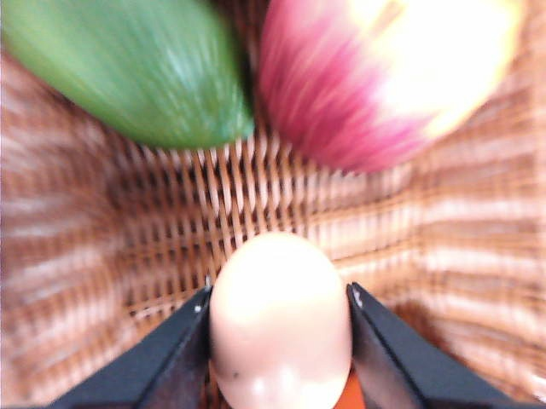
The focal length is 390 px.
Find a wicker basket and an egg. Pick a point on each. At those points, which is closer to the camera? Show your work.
Wicker basket: at (118, 226), depth ≈ 16.0 cm
Egg: at (281, 342), depth ≈ 9.3 cm
Depths: 9.3 < 16.0
Closer to the camera: egg
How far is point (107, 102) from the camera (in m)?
0.115
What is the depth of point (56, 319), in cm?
13.0
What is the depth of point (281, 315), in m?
0.095
